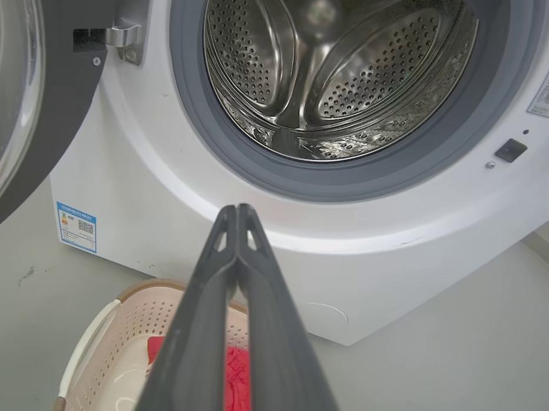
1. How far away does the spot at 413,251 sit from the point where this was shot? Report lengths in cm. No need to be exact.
41 centimeters
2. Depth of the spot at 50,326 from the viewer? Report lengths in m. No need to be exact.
0.43 meters
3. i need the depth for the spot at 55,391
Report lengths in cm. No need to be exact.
38 centimeters
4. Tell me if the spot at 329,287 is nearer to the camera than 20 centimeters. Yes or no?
No
